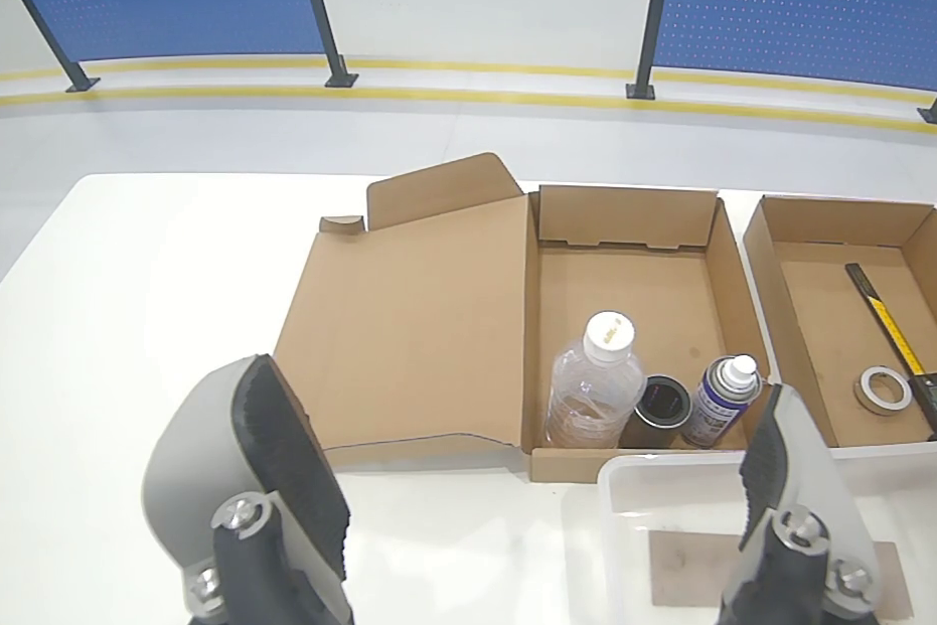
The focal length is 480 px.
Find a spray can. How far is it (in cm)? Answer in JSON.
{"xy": [731, 383], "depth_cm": 36.9}
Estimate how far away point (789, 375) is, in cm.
46.8
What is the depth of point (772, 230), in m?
0.577
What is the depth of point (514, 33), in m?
2.161
